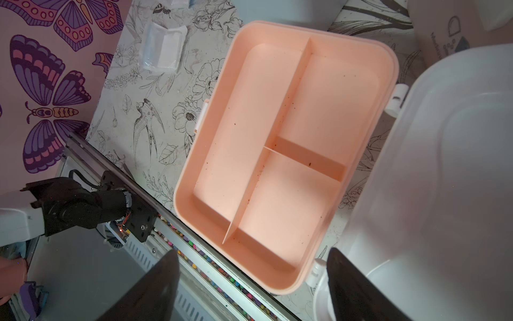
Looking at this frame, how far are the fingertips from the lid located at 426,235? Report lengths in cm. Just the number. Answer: 12.6
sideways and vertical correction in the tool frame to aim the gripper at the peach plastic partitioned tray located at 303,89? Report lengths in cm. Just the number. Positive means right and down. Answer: (+5.2, -6.3)
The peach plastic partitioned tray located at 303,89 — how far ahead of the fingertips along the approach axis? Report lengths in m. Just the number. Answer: 0.134
